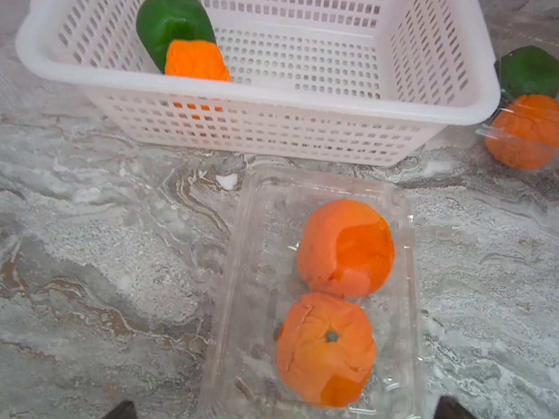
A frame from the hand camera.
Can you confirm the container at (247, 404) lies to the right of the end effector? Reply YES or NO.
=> NO.
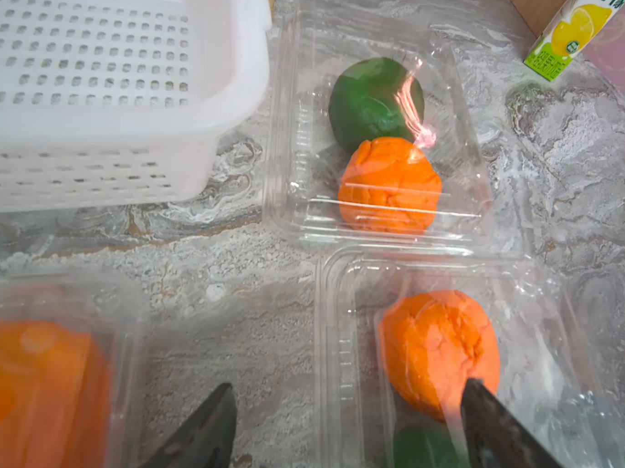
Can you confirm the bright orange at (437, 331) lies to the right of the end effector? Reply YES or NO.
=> YES.
